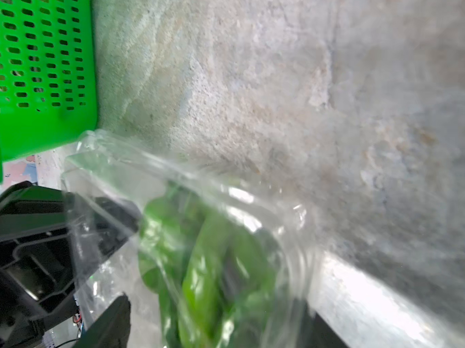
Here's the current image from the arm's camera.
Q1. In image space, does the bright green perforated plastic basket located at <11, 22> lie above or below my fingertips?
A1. The bright green perforated plastic basket located at <11, 22> appears above the fingertips in the picture.

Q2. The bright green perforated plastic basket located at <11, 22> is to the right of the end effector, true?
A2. no

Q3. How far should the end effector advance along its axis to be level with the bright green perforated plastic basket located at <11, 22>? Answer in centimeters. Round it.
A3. The approach-axis offset between the TCP and the bright green perforated plastic basket located at <11, 22> is 12 cm.

